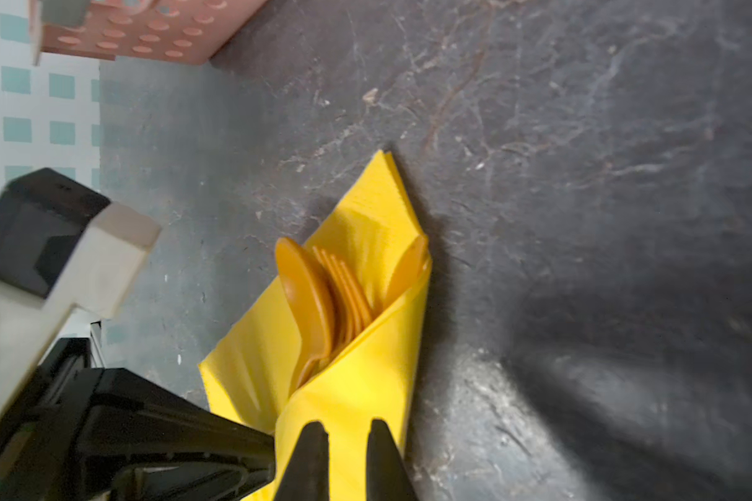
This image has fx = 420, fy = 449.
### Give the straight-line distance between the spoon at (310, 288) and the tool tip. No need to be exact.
roughly 6 cm

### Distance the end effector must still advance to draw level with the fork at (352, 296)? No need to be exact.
roughly 5 cm

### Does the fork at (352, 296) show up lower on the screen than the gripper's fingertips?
no

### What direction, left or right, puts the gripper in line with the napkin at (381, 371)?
right

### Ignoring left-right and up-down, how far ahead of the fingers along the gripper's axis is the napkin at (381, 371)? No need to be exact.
roughly 3 cm

